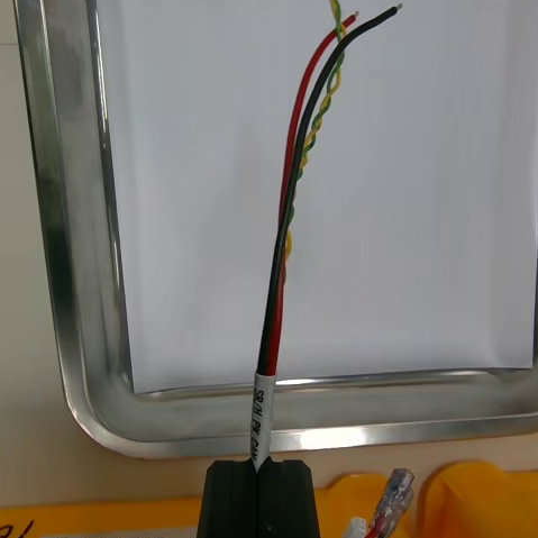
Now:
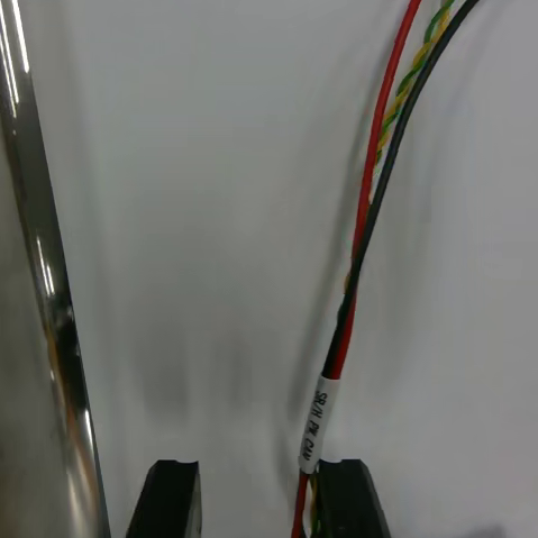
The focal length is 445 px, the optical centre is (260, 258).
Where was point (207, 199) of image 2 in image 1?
[192, 154]
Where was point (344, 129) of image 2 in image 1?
[260, 121]
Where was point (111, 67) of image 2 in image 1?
[147, 86]
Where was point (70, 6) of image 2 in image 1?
[128, 56]
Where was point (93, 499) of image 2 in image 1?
[121, 327]
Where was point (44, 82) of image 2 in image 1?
[112, 92]
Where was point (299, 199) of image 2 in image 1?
[239, 155]
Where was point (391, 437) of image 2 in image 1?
[288, 285]
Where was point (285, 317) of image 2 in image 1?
[232, 217]
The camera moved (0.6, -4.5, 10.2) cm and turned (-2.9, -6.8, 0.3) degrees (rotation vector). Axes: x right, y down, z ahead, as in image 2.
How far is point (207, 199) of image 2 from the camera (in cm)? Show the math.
Same point in image 1: (192, 154)
Lens distortion: small
Corrected for the turn = (192, 154) rotated by (2.9, 6.8, -0.3) degrees = (244, 131)
Disparity in y = 131 - 199 = -68 px
Pixels from centre = 131 - 258 = -127 px
Depth = (focal length * move down - pixels from centre * move ahead) / disparity = (445 * (-4.5) - (-127) * 10.2) / (-68) = (-2002.5 - (-1295.4)) / (-68) = -707.1 / (-68) = 10.4 cm
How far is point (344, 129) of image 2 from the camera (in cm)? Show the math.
Same point in image 1: (260, 121)
Lens distortion: small
Corrected for the turn = (260, 121) rotated by (2.9, 6.8, -0.3) degrees = (313, 95)
Disparity in y = 95 - 129 = -34 px
Pixels from centre = 95 - 258 = -163 px
Depth = (focal length * move down - pixels from centre * move ahead) / disparity = (445 * (-4.5) - (-163) * 10.2) / (-34) = (-2002.5 - (-1662.6)) / (-34) = -339.9 / (-34) = 10.0 cm
